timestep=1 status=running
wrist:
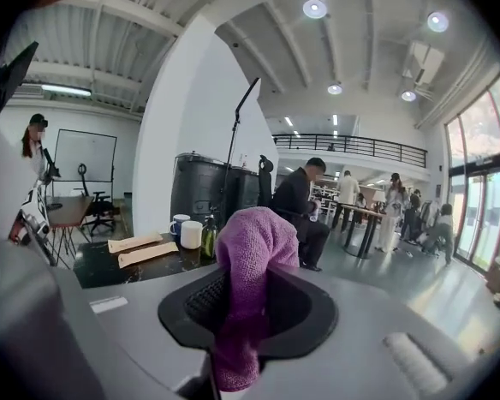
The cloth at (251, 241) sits 0.3 ft from the camera.
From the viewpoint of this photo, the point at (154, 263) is 1.1 ft away.
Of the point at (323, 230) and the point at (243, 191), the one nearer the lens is the point at (323, 230).
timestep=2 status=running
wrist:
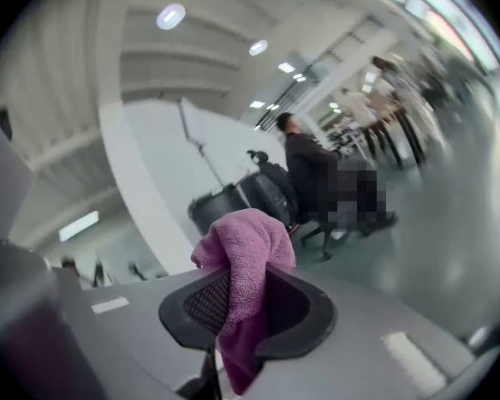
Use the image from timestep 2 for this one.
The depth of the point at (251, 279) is 0.3 ft.
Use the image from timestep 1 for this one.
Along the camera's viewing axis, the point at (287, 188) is 3.9 ft out.
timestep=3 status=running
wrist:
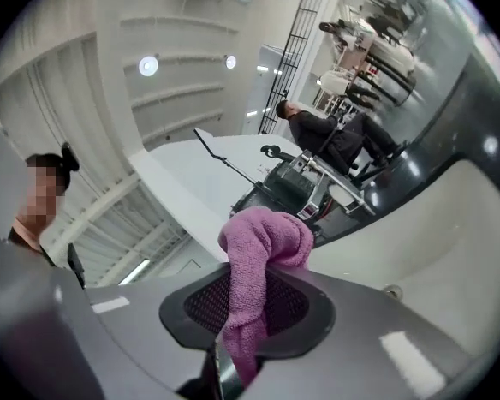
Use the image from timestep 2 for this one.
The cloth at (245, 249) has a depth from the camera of 0.3 ft.
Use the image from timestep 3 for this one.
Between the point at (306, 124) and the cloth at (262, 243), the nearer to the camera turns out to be the cloth at (262, 243).
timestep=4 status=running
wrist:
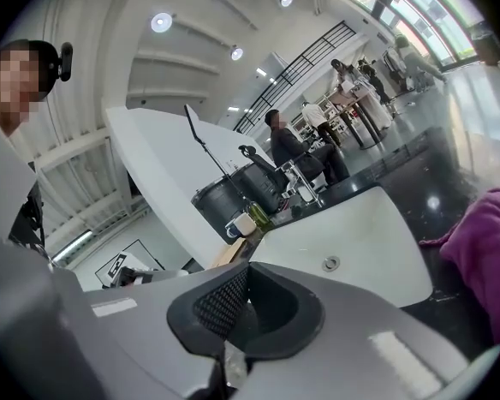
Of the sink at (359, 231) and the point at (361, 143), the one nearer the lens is the sink at (359, 231).
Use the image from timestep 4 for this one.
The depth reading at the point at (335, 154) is 4.1 ft.
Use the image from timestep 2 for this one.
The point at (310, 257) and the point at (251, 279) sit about 4.3 ft from each other.
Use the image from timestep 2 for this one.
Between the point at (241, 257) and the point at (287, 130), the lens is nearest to the point at (241, 257).
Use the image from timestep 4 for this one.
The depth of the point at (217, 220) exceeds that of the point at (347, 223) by 3.5 ft.
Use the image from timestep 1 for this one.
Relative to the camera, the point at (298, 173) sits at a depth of 4.0 ft.
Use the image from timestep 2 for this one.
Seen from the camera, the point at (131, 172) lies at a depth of 2.4 ft.
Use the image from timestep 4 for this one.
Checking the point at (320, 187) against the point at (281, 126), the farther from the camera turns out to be the point at (320, 187).
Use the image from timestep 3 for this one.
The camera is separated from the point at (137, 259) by 8.2 ft.
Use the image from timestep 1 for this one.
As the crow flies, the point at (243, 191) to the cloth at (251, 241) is 6.1 ft.
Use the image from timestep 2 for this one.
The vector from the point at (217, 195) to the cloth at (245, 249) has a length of 3.9 ft.
